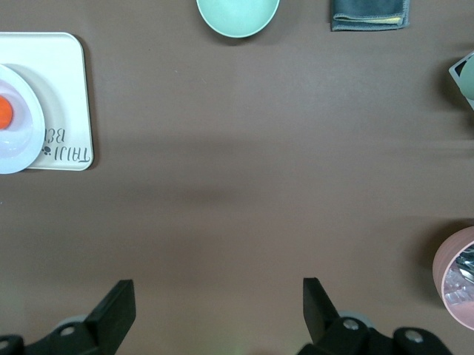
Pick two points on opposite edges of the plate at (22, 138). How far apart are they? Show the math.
True size ≈ 18.7 cm
Edges: (22, 78), (22, 169)
Size in the image = 169 − 78 = 91 px
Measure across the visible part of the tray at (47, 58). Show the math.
True size ≈ 26.7 cm
Edges: (39, 32), (52, 168)
Size in the image = √((52 − 39)² + (168 − 32)²) = 137 px
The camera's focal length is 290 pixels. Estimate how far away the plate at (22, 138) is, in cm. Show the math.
Distance from the camera = focal length × true size ÷ size in the image = 290 × 18.7 ÷ 91 = 59.6 cm
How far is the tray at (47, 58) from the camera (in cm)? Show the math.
Distance from the camera = focal length × true size ÷ size in the image = 290 × 26.7 ÷ 137 = 56.5 cm
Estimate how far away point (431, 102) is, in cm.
50.3
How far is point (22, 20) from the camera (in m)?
0.546
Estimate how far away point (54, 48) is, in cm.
54.7
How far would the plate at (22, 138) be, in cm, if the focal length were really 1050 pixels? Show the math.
Distance from the camera = focal length × true size ÷ size in the image = 1050 × 18.7 ÷ 91 = 215.8 cm
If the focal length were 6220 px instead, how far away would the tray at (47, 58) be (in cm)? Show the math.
Distance from the camera = focal length × true size ÷ size in the image = 6220 × 26.7 ÷ 137 = 1212.2 cm
